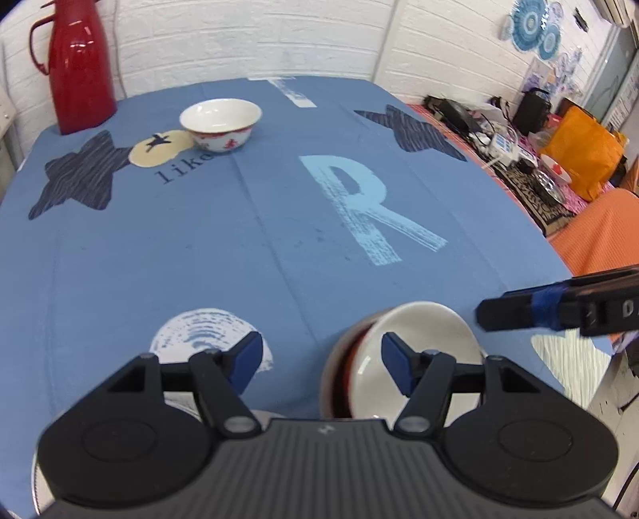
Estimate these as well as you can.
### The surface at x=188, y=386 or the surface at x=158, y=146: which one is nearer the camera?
The surface at x=188, y=386

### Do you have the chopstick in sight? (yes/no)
No

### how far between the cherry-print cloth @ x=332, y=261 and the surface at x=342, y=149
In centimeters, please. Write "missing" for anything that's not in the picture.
missing

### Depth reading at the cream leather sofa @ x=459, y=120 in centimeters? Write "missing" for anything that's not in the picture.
missing

